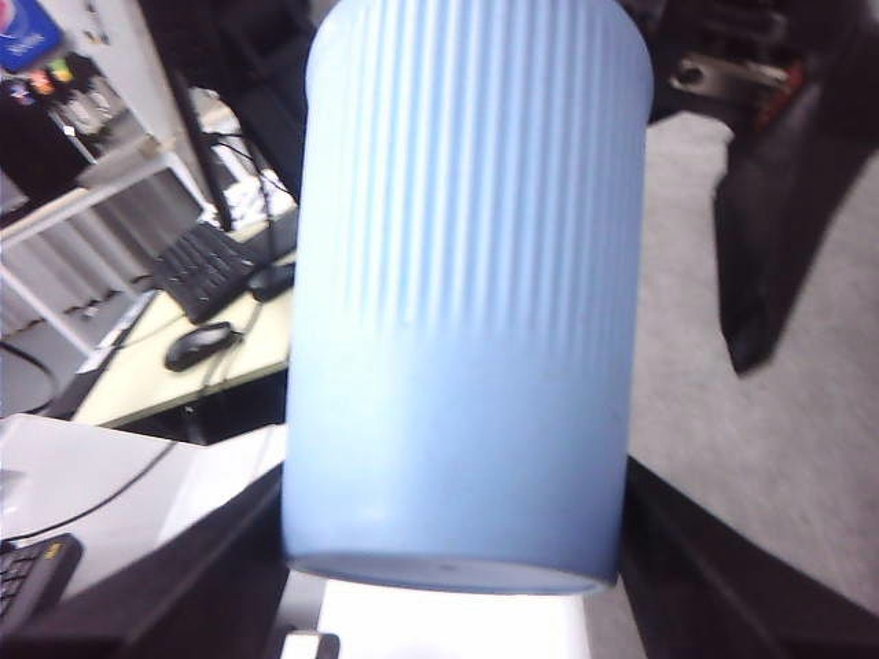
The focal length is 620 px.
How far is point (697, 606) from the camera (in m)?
0.084
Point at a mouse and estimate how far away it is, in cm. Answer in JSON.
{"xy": [214, 337], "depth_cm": 86.8}
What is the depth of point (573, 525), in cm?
8.6
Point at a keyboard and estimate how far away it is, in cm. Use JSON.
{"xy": [206, 268], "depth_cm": 105.8}
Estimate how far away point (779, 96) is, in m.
0.147
